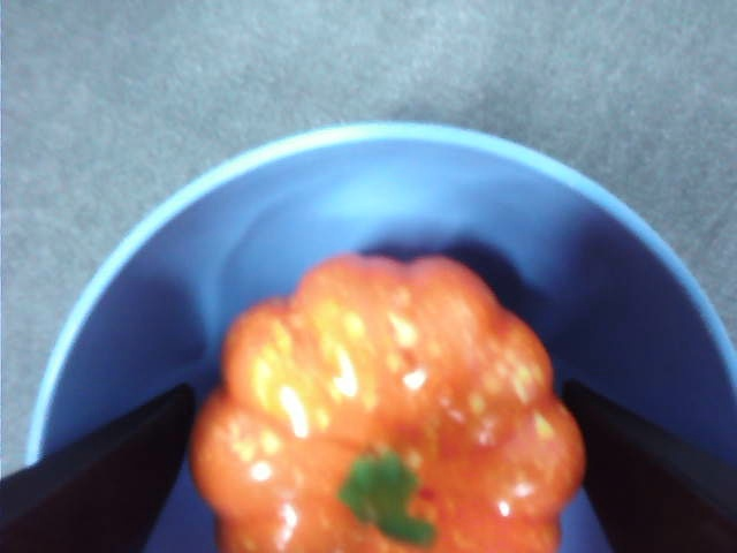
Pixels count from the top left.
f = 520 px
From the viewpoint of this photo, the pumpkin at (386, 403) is nine centimetres away.
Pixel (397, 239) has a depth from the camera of fourteen centimetres.
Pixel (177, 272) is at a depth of eleven centimetres.
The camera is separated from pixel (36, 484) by eight centimetres.
